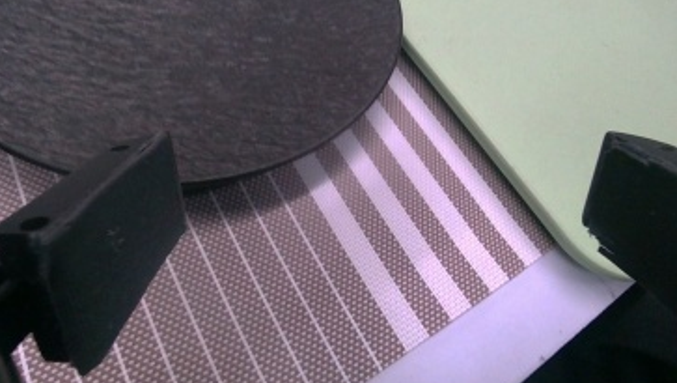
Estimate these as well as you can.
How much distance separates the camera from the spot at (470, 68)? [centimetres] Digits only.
22.4
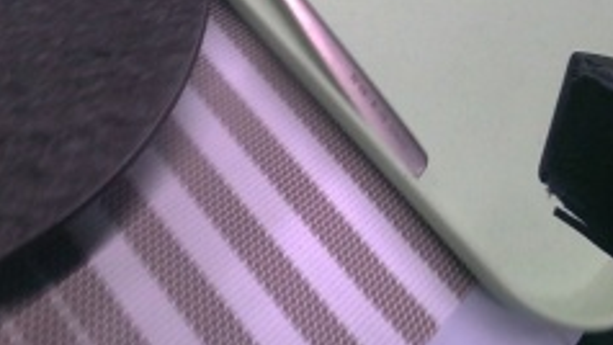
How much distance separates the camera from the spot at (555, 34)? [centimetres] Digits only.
23.3
